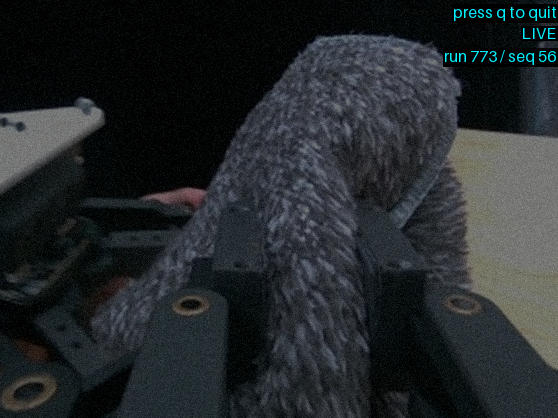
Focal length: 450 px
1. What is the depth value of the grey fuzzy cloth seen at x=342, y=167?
9.5 cm.
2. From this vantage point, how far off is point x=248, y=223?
8.7 cm.
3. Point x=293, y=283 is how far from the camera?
7.8 cm.
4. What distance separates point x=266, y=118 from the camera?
11.1 cm.
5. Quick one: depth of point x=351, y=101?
10.2 cm.
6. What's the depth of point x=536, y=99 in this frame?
155.1 cm.
